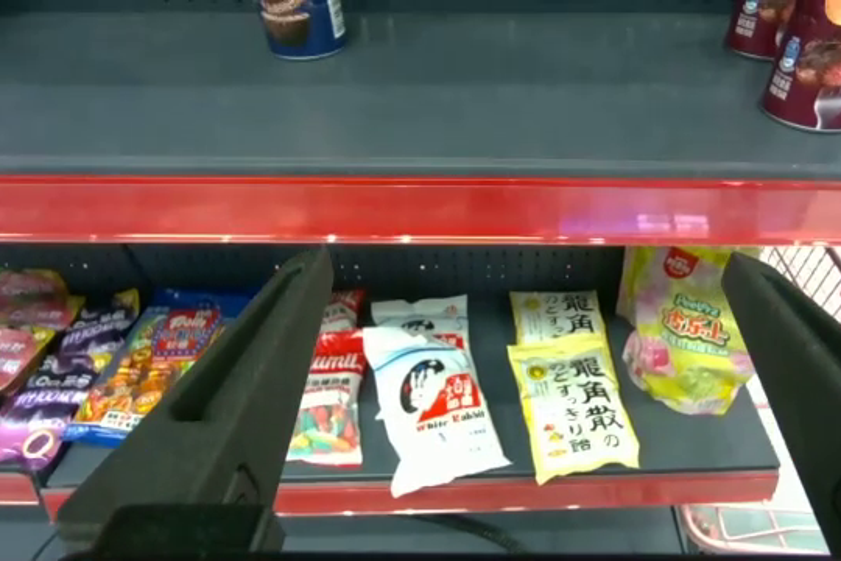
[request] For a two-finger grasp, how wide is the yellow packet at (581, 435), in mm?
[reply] Approx. 115 millimetres.
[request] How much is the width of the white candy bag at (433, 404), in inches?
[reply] Approx. 4.5 inches.
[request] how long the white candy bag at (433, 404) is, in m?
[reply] Approx. 0.176 metres.
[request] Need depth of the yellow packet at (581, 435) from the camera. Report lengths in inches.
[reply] Approx. 22.9 inches.
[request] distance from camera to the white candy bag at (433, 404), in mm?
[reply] Approx. 579 millimetres.
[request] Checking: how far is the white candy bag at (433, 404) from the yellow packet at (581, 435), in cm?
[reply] Approx. 17.1 centimetres.
